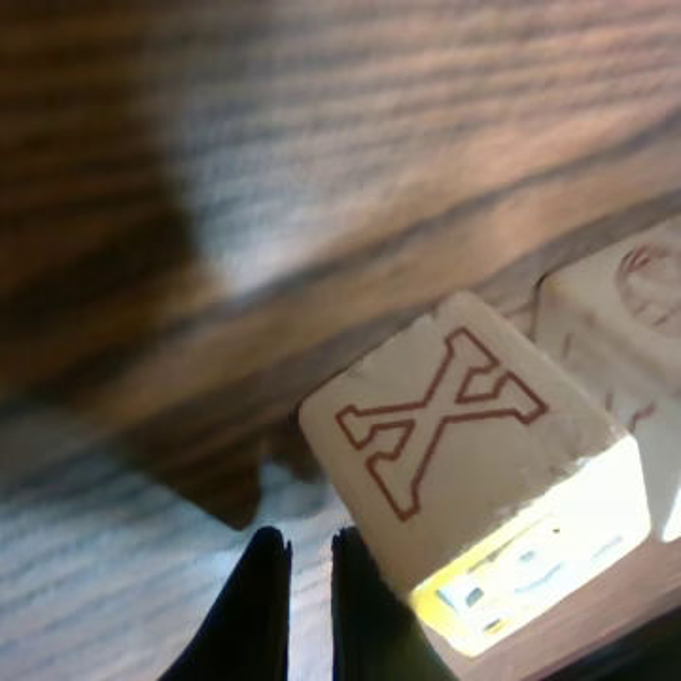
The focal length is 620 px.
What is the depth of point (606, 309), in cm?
8.2
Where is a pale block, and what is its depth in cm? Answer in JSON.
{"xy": [481, 464], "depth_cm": 7.0}
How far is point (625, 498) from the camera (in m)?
0.073
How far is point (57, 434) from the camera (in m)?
0.072
